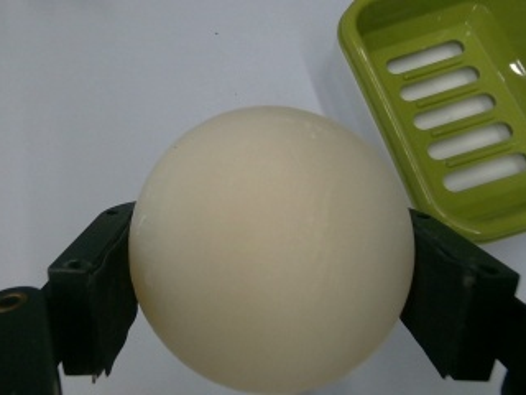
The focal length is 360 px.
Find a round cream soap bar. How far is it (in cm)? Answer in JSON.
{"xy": [272, 234], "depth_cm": 7.3}
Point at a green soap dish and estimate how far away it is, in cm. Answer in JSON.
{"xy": [462, 63], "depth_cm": 19.1}
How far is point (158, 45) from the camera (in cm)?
23.2
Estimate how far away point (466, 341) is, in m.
0.069
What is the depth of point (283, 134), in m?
0.075
